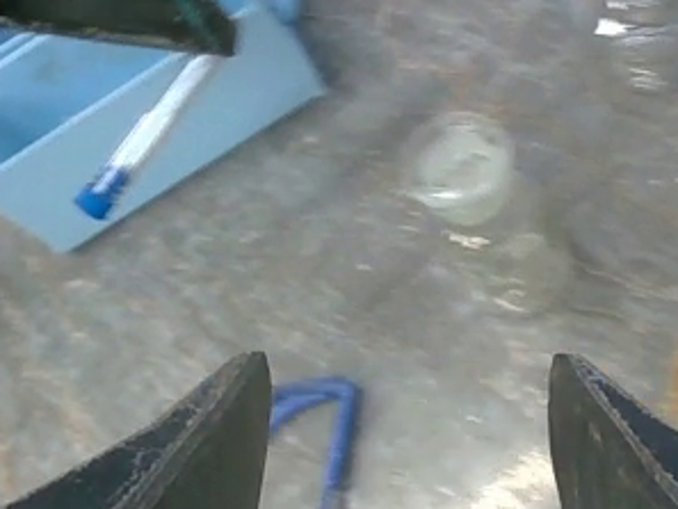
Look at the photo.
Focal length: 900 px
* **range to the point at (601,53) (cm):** 37
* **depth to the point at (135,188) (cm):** 47
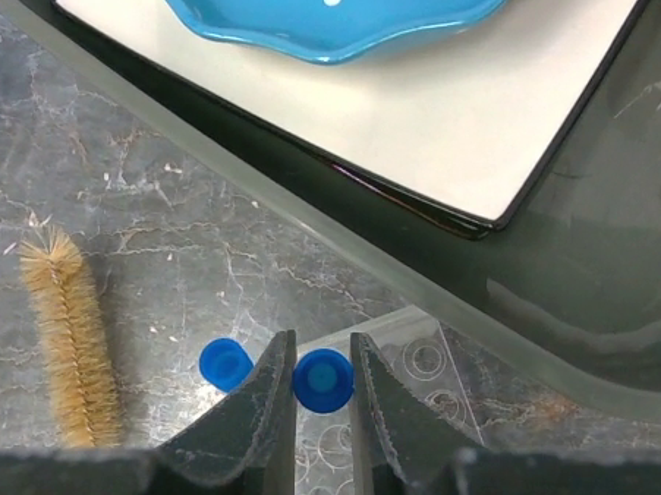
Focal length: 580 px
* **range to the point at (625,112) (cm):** 23
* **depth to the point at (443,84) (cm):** 21
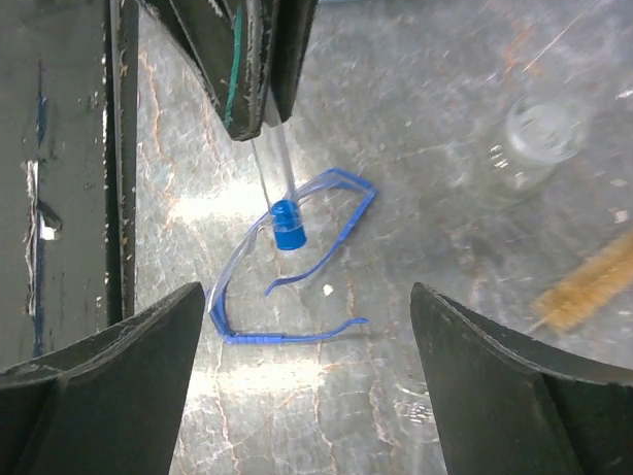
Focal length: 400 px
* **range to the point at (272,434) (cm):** 28
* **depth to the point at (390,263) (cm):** 29
